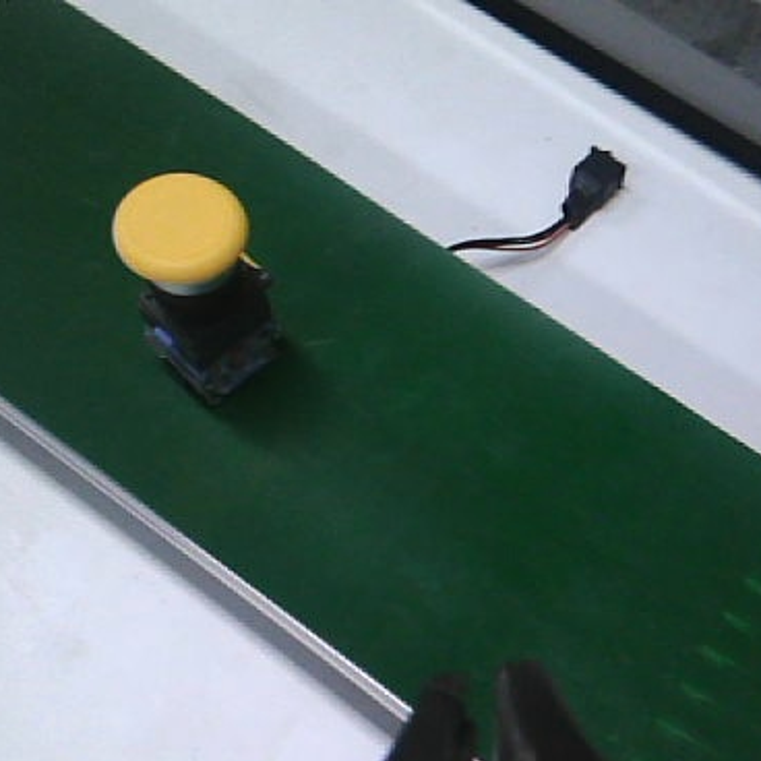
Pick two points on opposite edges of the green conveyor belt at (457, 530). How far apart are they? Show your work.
Physical size ≈ 14.0 cm
Edges: (368, 667), (581, 342)
Size in the image = √((581 − 368)² + (667 − 342)²) = 389 px
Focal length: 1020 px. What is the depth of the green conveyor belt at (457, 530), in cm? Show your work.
Depth = focal length × physical size ÷ size in the image = 1020 × 14.0 ÷ 389 = 36.7 cm
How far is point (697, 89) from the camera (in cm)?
49.4
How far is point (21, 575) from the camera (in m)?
0.394
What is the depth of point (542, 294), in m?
0.464
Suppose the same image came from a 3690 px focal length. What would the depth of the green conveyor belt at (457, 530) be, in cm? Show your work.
Depth = focal length × physical size ÷ size in the image = 3690 × 14.0 ÷ 389 = 132.8 cm
